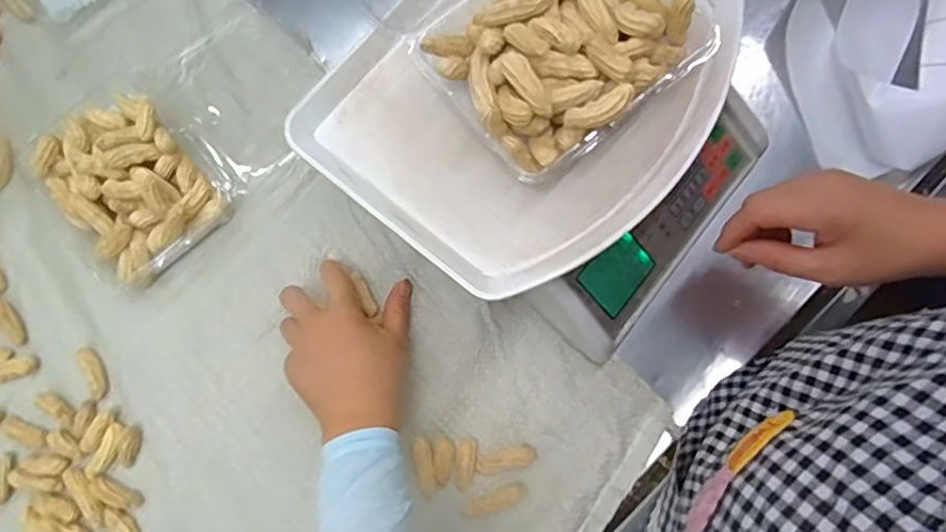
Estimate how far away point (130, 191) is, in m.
0.483
